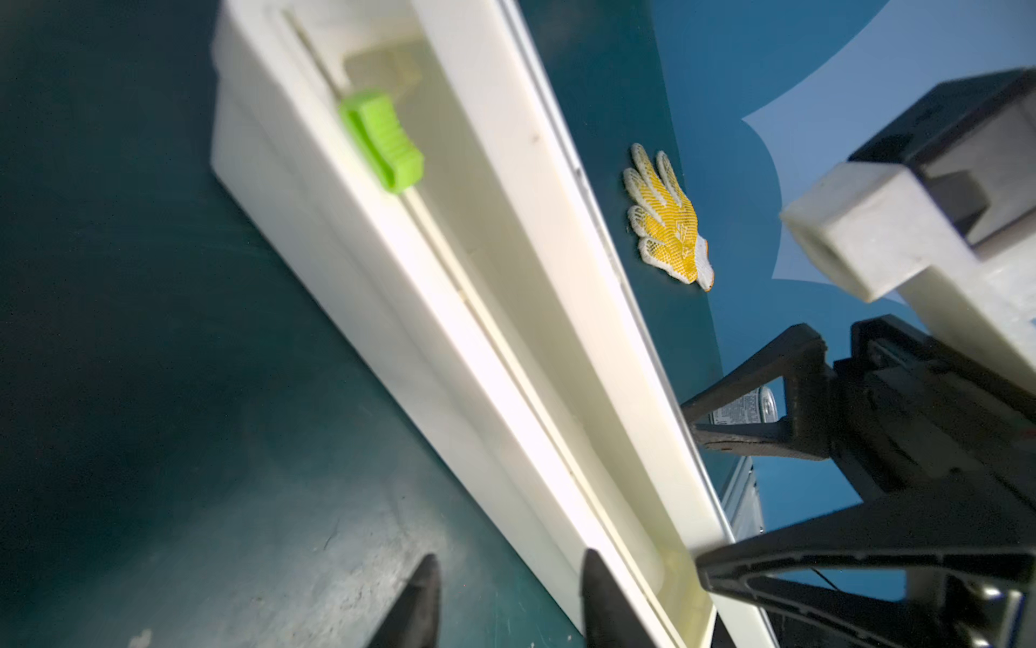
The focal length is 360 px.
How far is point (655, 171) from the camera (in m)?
0.444
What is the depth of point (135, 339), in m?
0.117
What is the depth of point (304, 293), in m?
0.153
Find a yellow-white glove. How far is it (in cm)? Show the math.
Pixel: (663, 219)
Edge pixels: (639, 144), (685, 283)
Size in pixels = √((685 − 639)² + (283 − 144)²) = 146 px
Physical size ≈ 16.2 cm
Distance = focal length × physical size / size in pixels = 360 × 16.2 / 146 = 39.9 cm
